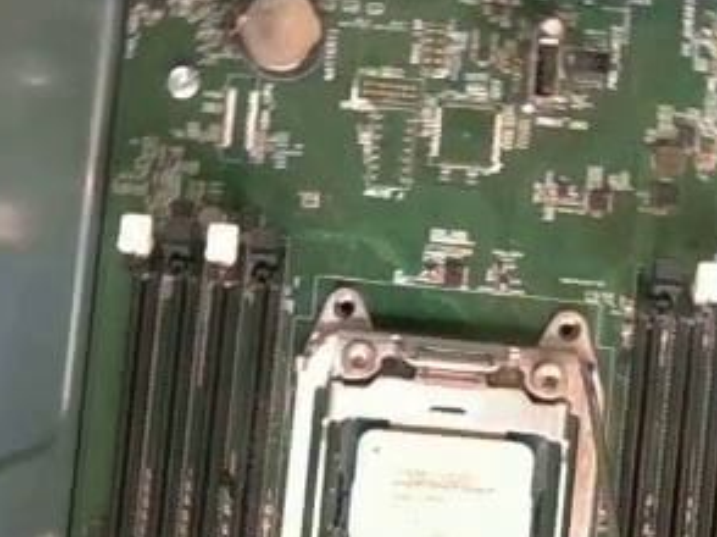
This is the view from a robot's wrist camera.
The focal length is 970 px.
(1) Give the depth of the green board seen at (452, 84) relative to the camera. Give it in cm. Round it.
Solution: The camera sees the green board seen at (452, 84) at a depth of 24 centimetres.
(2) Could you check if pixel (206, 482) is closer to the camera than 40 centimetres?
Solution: Yep
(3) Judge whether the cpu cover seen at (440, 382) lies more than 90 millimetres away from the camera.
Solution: Yep
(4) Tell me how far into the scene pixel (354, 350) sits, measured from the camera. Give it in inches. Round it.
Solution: The z-distance from the camera to pixel (354, 350) is 9 inches.
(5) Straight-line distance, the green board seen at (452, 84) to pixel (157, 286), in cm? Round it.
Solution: The segment joining the green board seen at (452, 84) and pixel (157, 286) has a length of 9 centimetres.
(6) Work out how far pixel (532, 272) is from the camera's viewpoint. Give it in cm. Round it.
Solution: Along the camera's viewing axis, pixel (532, 272) is 24 centimetres out.
